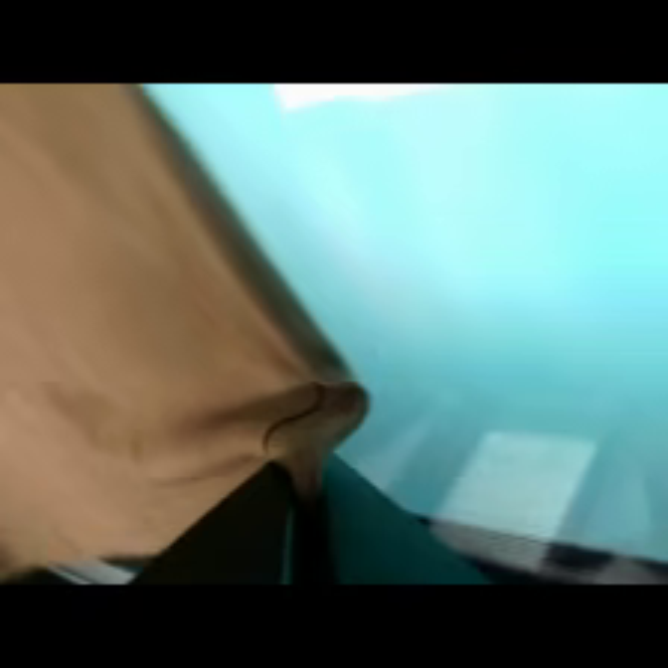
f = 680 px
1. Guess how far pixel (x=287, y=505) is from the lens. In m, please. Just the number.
0.129
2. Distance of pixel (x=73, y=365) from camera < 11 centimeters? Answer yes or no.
no
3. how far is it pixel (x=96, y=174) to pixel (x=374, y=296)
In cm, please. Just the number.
7.7
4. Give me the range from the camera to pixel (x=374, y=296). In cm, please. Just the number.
15.5
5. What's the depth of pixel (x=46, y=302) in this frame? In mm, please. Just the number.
211
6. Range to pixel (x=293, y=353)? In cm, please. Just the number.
18.1
